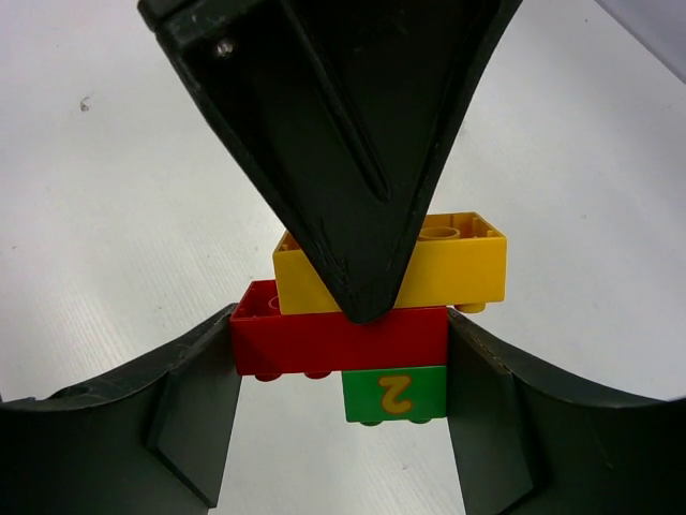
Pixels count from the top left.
Lateral offset direction of the green lego @ column 391, row 394 relative to the TCP: left or right?
Answer:
Right.
Lateral offset direction of the red lego @ column 274, row 343 relative to the TCP: left or right?
Answer:
Left.
